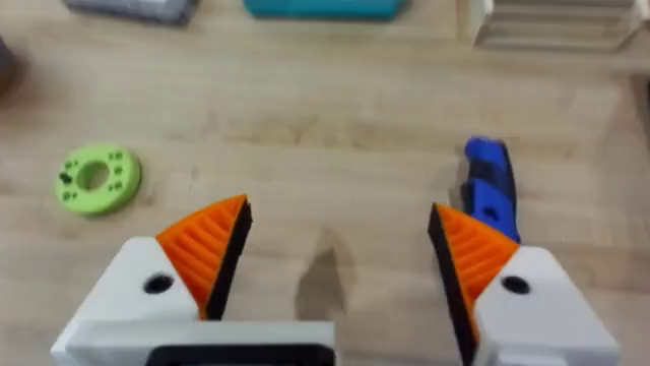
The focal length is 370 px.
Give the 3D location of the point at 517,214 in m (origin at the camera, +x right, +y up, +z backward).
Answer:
(0.203, -0.039, -0.401)

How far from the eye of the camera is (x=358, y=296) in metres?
0.379

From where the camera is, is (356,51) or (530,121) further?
(356,51)

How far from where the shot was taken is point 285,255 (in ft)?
1.301

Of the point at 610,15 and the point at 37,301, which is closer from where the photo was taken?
the point at 37,301

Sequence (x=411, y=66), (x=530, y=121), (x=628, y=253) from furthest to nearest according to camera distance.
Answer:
(x=411, y=66) > (x=530, y=121) > (x=628, y=253)

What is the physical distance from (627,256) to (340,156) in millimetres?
315

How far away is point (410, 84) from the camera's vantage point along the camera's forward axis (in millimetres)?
471

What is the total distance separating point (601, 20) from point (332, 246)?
42.6cm

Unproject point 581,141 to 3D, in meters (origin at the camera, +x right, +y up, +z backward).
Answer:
(0.292, 0.042, -0.429)

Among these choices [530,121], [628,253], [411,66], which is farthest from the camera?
[411,66]

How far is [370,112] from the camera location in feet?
1.502

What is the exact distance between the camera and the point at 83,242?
16.26 inches

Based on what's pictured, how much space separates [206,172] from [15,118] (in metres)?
0.274

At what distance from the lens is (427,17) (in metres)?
0.516

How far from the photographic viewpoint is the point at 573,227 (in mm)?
393

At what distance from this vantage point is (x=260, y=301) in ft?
1.251

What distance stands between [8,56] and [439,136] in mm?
582

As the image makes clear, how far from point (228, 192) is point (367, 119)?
0.187 metres

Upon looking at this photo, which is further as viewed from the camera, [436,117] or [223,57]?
[223,57]

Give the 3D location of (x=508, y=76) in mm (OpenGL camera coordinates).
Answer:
(226, 128, -470)

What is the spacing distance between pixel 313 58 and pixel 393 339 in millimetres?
354

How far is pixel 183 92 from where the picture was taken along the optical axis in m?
0.484
